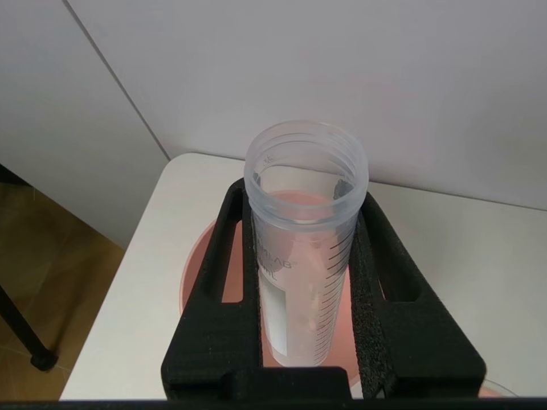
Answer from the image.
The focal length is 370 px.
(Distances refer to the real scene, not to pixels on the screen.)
Now find how far point (33, 228) is from point (71, 354). Tell me briefly. Answer: About 49.3 cm apart.
From the camera, how far is point (33, 228)? Answer in a sentence. Answer: It's roughly 128.5 cm from the lens.
If I'm looking through this camera, how far away is point (163, 47)? Answer in a sentence. Answer: The depth is 27.2 cm.
Is point (59, 177) nearer the camera than point (343, 69), or is it the reverse? Answer in a sentence. Answer: That would be point (343, 69).
Let me know whether point (399, 308) is farther from the camera than 3.3 cm. Return a boolean. Answer: true
